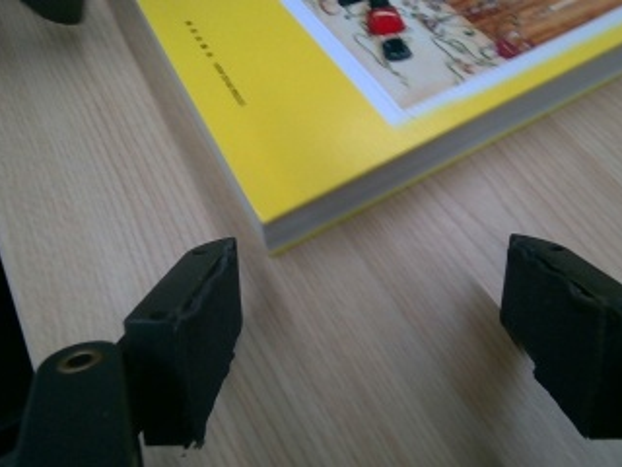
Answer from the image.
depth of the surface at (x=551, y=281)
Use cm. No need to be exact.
7

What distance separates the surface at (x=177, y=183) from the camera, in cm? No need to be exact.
13

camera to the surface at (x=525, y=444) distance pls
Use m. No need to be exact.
0.09

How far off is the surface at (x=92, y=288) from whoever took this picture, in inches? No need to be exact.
4

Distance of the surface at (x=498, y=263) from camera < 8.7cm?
nope

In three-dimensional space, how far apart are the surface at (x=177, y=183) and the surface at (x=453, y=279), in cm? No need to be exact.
8

